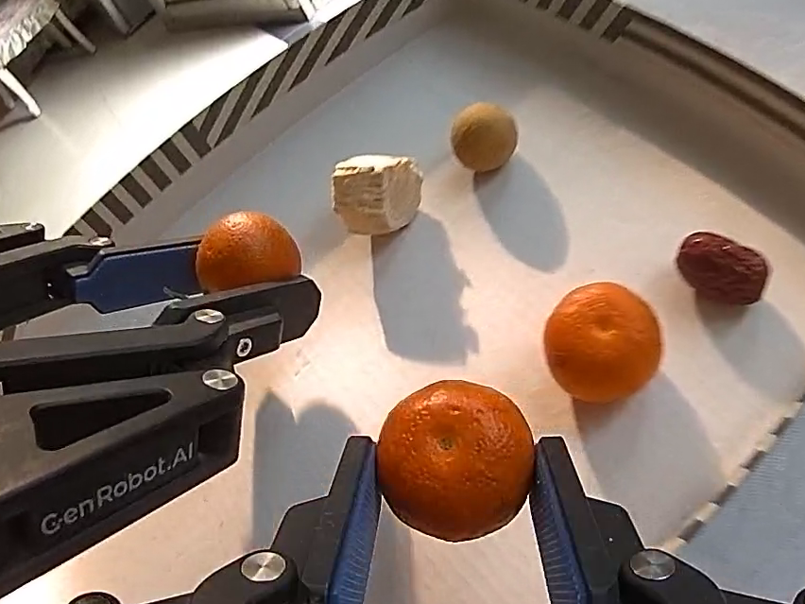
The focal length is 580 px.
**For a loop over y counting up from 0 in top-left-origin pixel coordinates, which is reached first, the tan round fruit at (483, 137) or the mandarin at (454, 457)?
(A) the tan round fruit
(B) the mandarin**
A

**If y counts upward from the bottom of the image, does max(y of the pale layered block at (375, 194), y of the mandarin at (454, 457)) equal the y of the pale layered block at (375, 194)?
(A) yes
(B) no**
A

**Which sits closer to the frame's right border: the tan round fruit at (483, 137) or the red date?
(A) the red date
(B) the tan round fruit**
A

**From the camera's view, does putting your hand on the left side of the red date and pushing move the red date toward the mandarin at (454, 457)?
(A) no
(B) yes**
A

